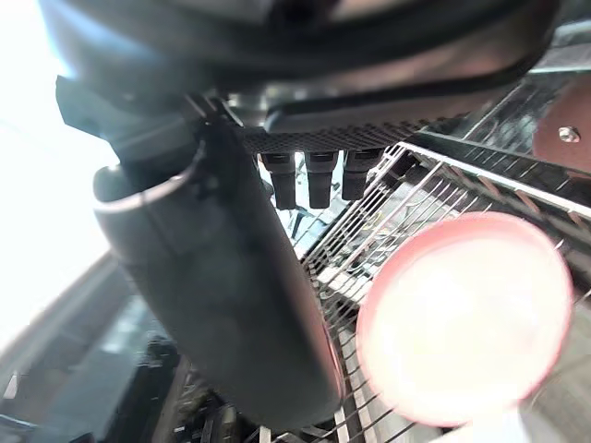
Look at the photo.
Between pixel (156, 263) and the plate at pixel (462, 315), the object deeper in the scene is the plate at pixel (462, 315).
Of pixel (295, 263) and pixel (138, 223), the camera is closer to pixel (138, 223).
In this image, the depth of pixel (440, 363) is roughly 24.4 cm.
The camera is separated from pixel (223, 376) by 7.2 cm.
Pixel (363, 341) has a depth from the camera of 29.6 cm.
